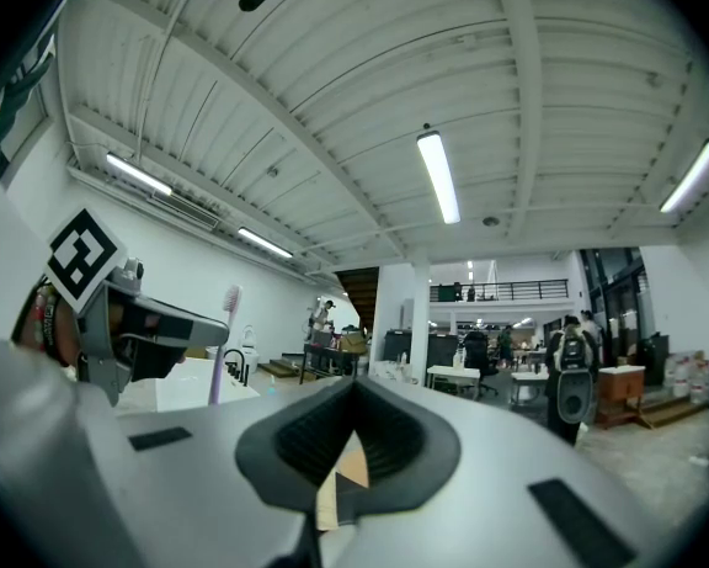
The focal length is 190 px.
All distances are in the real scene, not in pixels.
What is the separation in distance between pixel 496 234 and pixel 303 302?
16.291ft

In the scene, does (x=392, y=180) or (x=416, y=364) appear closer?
(x=392, y=180)

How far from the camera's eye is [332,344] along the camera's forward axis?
369.6 cm

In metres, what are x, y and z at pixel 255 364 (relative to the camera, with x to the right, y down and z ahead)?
(-2.204, 1.784, 3.684)

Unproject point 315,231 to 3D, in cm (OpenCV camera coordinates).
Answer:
(-71.8, -97.8, 332.0)

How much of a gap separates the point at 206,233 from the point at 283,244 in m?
1.652

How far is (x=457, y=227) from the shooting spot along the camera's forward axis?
2.591 m

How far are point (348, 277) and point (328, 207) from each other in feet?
7.363

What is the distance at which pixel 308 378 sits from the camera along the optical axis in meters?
3.773

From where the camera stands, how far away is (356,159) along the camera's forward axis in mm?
1747

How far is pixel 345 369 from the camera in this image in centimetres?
338.2

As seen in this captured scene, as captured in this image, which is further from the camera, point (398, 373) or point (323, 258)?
point (323, 258)

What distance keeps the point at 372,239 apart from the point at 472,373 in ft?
8.862

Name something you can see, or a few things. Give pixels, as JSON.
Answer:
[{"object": "toothbrush", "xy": [217, 377]}]

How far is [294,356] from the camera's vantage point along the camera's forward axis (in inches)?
200.02

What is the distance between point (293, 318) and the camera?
5.127m

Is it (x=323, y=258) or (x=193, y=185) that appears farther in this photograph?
(x=323, y=258)

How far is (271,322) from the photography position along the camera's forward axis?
4596 millimetres
